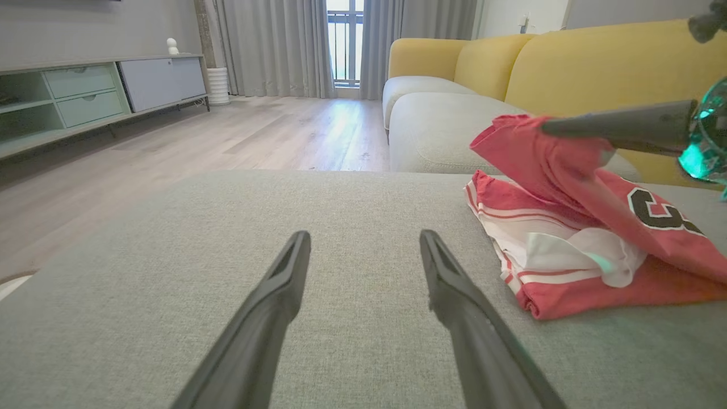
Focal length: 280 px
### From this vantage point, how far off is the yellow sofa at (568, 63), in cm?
around 97.2 cm

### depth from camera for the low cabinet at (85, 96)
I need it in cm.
around 146.4 cm

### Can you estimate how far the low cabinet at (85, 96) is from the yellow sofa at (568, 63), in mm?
around 2348 mm

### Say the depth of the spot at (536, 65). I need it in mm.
around 1194 mm

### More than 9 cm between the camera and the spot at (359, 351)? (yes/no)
yes

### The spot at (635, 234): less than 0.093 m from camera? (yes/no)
no

